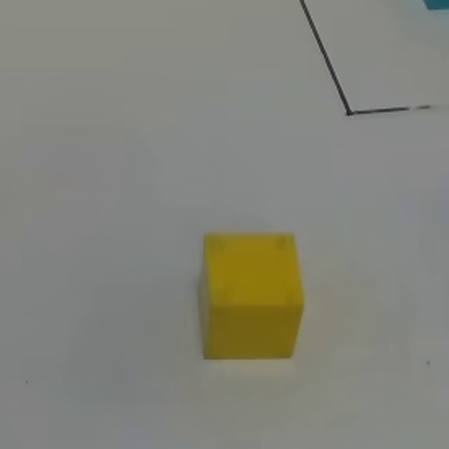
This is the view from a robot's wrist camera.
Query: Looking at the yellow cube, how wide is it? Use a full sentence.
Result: The width of the yellow cube is 0.042m.
